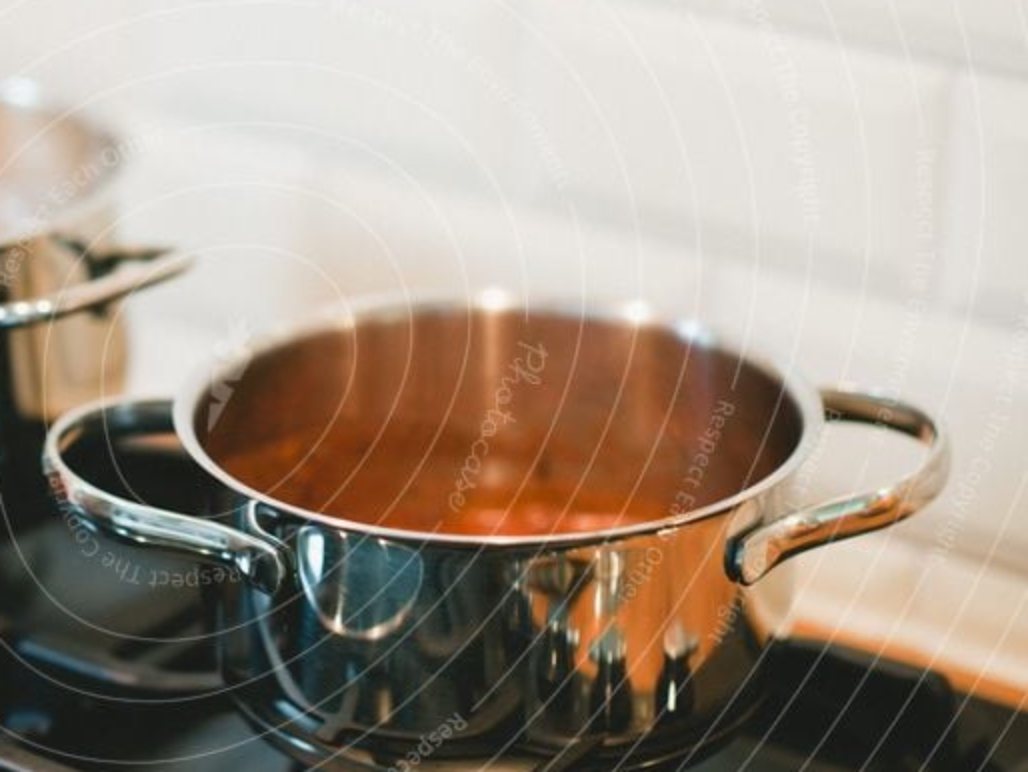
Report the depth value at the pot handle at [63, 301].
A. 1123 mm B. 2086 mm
A
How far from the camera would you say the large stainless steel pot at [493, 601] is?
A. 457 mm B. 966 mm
B
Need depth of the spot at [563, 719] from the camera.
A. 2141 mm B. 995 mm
B
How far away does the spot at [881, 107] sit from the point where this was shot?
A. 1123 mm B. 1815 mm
A
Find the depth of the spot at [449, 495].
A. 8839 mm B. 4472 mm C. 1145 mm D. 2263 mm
C
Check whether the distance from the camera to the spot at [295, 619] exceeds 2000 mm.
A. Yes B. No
B
